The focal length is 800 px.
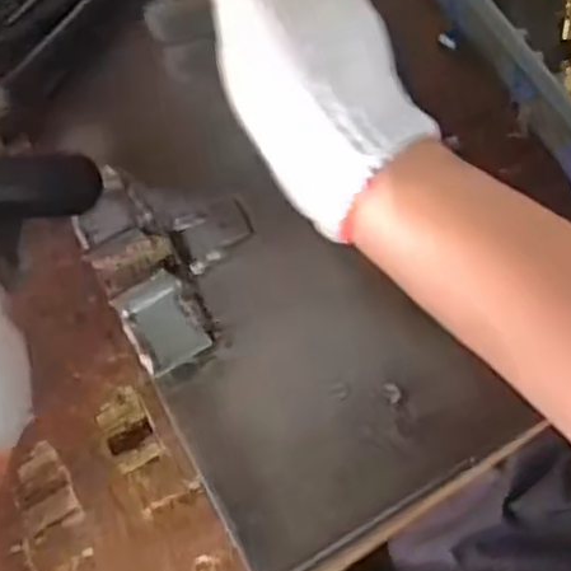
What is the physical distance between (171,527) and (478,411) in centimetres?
15.0

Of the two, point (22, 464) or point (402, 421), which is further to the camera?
point (22, 464)

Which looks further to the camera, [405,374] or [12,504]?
[12,504]

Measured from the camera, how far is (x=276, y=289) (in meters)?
0.389

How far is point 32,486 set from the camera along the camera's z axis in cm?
41.0

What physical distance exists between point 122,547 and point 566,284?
9.49 inches

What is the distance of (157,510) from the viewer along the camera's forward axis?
399 mm

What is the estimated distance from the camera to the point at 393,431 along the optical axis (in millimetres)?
370

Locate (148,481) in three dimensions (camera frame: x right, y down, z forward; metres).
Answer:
(-0.060, 0.088, 0.402)

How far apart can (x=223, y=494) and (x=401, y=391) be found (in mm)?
89

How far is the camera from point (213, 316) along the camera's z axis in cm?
39.4

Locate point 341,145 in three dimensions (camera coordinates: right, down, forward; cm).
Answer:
(2.0, -4.9, 27.9)

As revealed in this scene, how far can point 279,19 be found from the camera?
0.872 feet

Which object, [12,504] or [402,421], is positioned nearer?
[402,421]

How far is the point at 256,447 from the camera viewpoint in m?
0.376

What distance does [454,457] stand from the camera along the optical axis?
36.2 cm

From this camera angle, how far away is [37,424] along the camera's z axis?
1.347 feet

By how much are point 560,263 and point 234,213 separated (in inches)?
6.98

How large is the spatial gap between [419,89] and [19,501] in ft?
0.904

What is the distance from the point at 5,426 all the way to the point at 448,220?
180 millimetres

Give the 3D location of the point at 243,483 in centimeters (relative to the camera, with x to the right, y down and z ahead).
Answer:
(-1.6, 8.5, 37.4)
